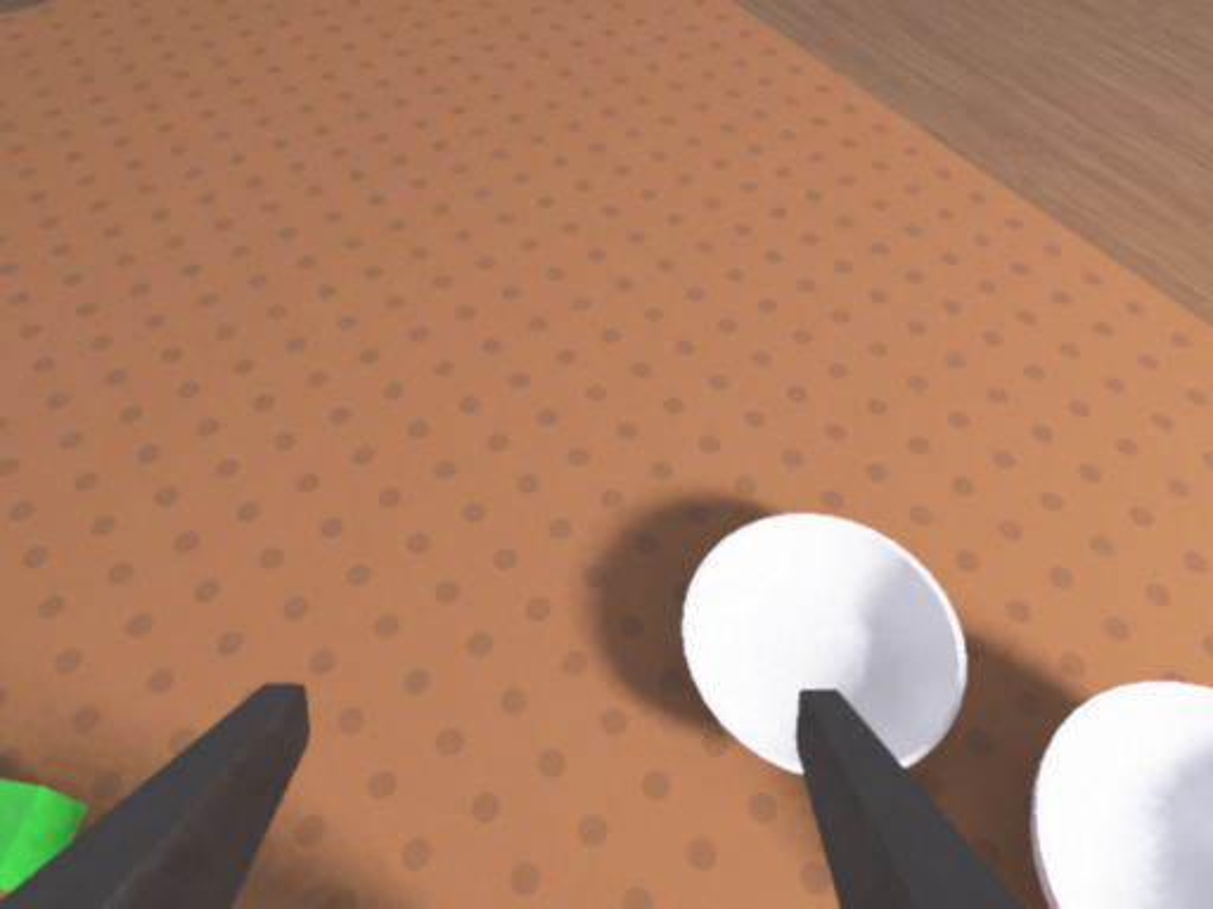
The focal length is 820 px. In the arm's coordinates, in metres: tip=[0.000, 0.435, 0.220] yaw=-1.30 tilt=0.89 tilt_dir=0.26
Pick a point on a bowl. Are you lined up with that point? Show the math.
Bowl: at (823, 633)
Going straight down, the gripper lands at: (576, 897)
Error right in the picture ≈ 0.121 m
Error up in the picture ≈ 0.120 m
Picture right, in the arm's axes = (cos(yaw), sin(yaw)) = (cos(-1.30), sin(-1.30)) = (0.267, -0.964)
Picture up, in the arm's axes = (-sin(yaw), cos(yaw)) = (0.964, 0.267)
Move = error right · picture right + error up · picture up = 0.121 · (0.267, -0.964) + 0.120 · (0.964, 0.267) = (0.148, -0.085) m
Target = tip + move = (0.000, 0.435) + (0.148, -0.085) = (0.148, 0.350) m
Length of the move = √(0.148² + (-0.085)²) = 0.171 m
Lined up (within 0.02 m)? 0.171 ≥ 0.02, so no
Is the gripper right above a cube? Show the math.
Cube: at (31, 829)
Going straight down, the gripper lands at: (576, 897)
Error right in the picture ≈ -0.221 m
Error up in the picture ≈ 0.018 m
Picture right, in the arm's axes = (cos(yaw), sin(yaw)) = (cos(-1.30), sin(-1.30)) = (0.267, -0.964)
Picture up, in the arm's axes = (-sin(yaw), cos(yaw)) = (0.964, 0.267)
Move = error right · picture right + error up · picture up = -0.221 · (0.267, -0.964) + 0.018 · (0.964, 0.267) = (-0.042, 0.218) m
Target = tip + move = (0.000, 0.435) + (-0.042, 0.218) = (-0.042, 0.653) m
Length of the move = √((-0.042)² + 0.218²) = 0.222 m
Lined up (within 0.02 m)? 0.222 ≥ 0.02, so no
